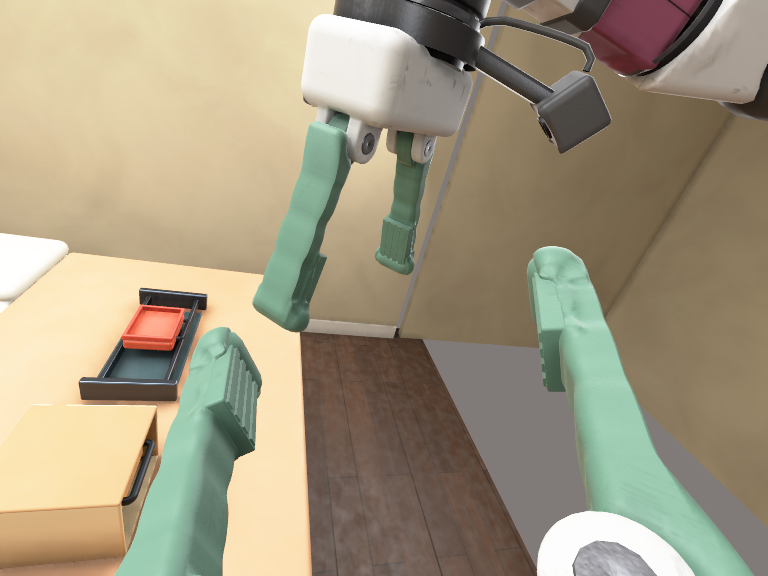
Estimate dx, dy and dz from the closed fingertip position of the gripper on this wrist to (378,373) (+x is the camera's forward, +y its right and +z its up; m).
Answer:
(1.803, -0.029, -0.432)

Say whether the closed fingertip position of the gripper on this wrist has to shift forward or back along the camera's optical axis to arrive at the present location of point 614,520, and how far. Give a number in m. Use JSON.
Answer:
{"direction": "back", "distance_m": 0.084}

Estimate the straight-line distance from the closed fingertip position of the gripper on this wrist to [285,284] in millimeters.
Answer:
60

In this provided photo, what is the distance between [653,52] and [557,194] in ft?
6.568

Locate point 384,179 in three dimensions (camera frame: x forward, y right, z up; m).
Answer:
(1.770, 0.002, 0.514)

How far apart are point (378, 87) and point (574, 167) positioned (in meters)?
2.149

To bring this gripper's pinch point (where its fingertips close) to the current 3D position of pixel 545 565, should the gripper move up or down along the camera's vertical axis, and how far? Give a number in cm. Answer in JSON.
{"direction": "down", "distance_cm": 2.4}

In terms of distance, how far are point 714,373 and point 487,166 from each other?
1.609 metres

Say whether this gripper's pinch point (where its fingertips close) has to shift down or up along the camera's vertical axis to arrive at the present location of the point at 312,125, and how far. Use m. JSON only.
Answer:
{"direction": "up", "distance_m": 0.080}

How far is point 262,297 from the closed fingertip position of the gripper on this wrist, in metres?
0.072

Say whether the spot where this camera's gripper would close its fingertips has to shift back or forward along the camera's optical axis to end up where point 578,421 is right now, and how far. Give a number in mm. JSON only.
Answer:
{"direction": "back", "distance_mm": 64}

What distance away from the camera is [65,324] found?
637 millimetres

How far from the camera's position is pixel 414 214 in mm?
249

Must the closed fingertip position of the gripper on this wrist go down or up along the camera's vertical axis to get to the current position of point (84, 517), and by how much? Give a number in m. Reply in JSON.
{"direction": "down", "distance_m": 0.197}

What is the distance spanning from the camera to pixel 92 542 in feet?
1.179

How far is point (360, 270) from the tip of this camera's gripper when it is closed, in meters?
1.860

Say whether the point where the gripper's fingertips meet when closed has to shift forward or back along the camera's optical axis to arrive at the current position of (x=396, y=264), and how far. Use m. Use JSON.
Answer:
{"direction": "forward", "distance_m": 0.135}

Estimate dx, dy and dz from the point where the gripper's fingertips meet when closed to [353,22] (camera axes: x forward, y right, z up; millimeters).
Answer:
(8, -12, 114)

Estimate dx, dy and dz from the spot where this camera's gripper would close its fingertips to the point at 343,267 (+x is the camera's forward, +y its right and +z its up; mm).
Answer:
(1821, -212, 120)

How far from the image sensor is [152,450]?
42.7 cm
